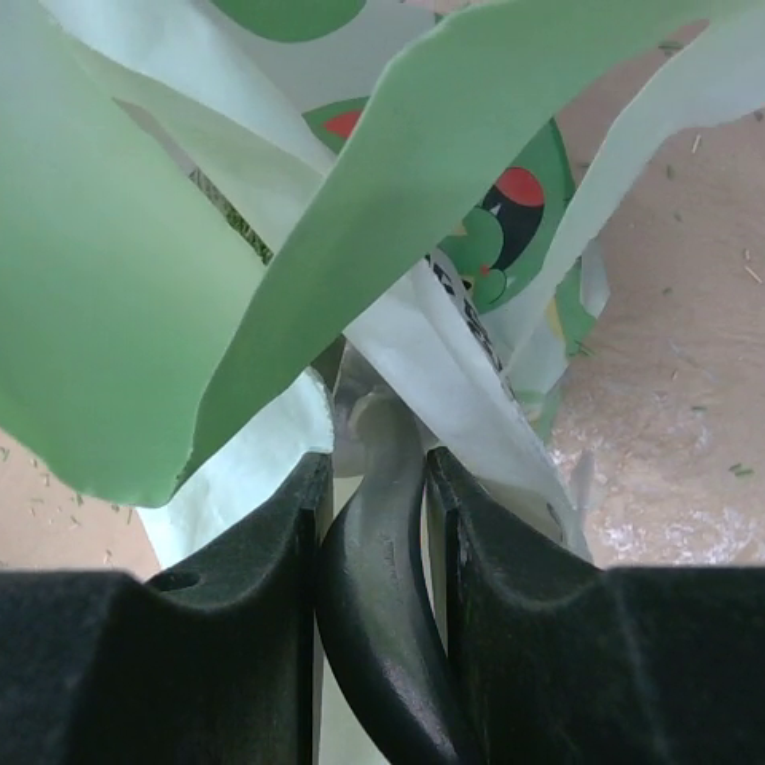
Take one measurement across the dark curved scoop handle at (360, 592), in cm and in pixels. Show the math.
Physical span ≈ 1.7 cm
Endpoints: (317, 601), (423, 581)
Span in the image = √((423 - 317)² + (601 - 581)²) = 108 px
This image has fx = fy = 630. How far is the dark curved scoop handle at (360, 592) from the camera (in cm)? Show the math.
Distance = focal length · physical span / span in the image = 630 · 1.7 / 108 = 9.9 cm
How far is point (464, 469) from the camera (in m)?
0.127
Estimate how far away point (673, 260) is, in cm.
26.7
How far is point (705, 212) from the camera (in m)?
0.259
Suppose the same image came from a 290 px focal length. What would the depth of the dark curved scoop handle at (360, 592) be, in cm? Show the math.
Distance = focal length · physical span / span in the image = 290 · 1.7 / 108 = 4.6 cm
